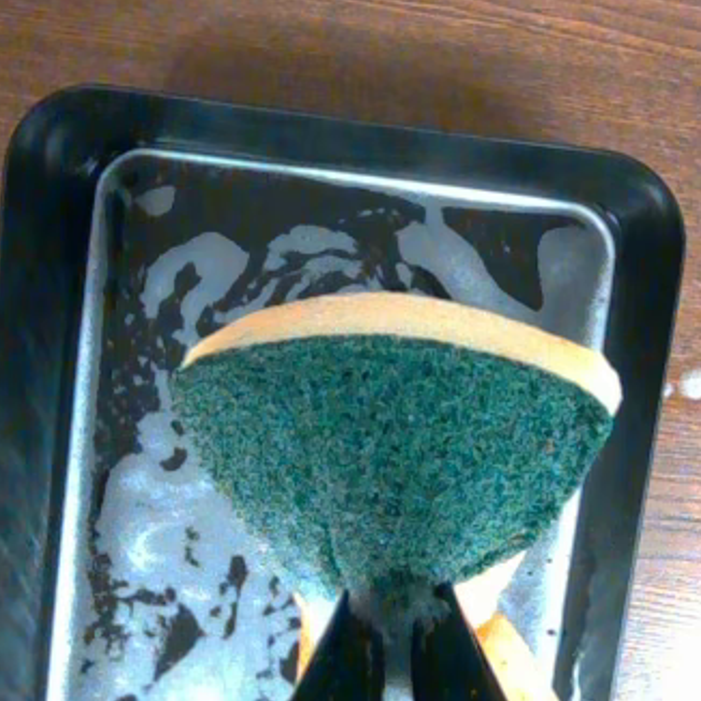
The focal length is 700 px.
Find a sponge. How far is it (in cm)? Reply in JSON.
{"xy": [396, 416], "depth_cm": 8.9}
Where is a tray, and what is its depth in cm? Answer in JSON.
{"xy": [196, 211], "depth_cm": 22.7}
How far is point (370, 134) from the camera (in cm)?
20.5
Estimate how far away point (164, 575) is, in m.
0.24
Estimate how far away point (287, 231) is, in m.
0.23
